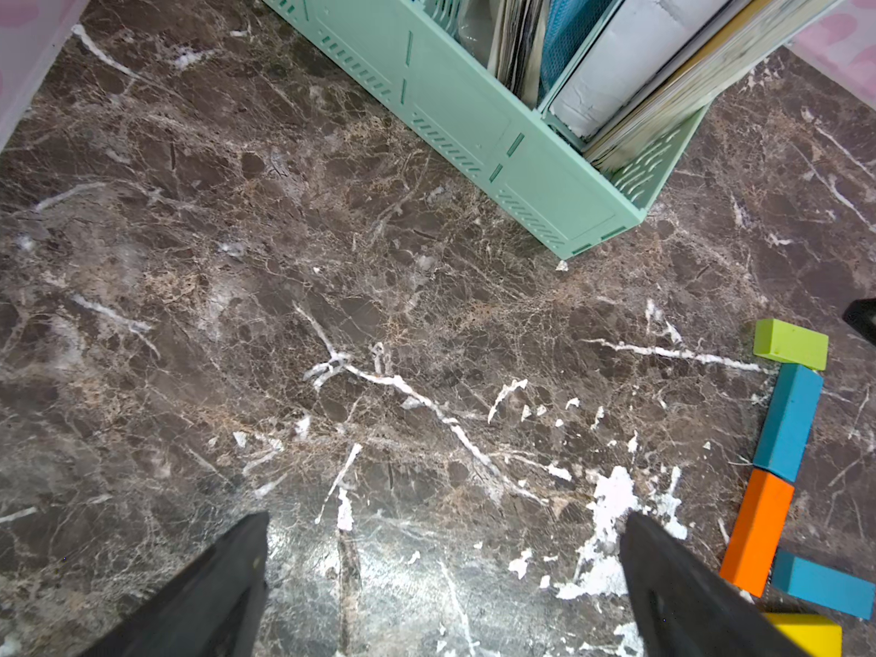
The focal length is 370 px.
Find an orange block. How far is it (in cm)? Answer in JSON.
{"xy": [770, 494], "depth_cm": 30.2}
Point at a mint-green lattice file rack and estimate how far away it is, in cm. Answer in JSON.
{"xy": [382, 39], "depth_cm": 22.0}
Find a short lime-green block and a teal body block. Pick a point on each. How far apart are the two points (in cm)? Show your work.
Short lime-green block: pixel (784, 343), depth ~ 31.3 cm
Teal body block: pixel (799, 386), depth ~ 30.7 cm
Difference in the image plane ~ 3.4 cm
Depth difference = 31.3 - 30.7 = 0.6 cm
Total distance = sqrt(difference in the image plane**2 + depth difference**2) = sqrt(3.4**2 + 0.6**2) = 3.5 cm
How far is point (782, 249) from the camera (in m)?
0.339
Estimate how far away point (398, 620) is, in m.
0.255
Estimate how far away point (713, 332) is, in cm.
32.0
